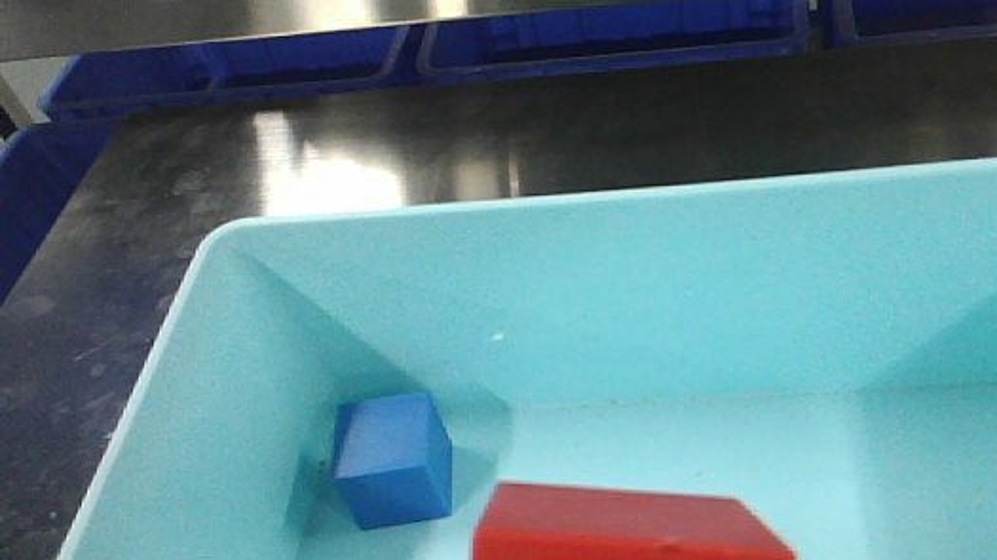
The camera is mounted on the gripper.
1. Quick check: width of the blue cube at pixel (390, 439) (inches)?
1.7in
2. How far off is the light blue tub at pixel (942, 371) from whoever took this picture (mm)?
Approximately 352mm.
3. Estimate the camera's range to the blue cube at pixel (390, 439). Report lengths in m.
0.329m or so.
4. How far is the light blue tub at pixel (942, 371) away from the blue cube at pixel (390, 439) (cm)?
Approximately 20.5cm.
